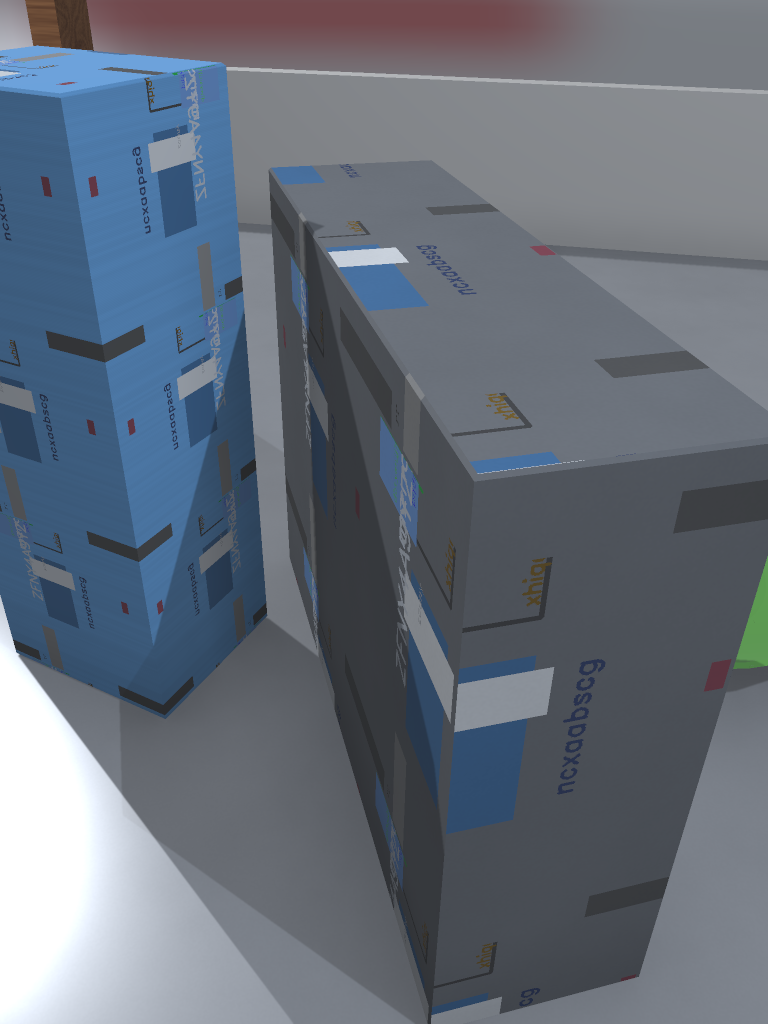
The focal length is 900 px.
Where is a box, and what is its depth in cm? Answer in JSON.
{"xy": [506, 572], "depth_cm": 15.1}
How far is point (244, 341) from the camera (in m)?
0.30
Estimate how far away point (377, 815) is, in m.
0.26
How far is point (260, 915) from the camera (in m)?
0.26
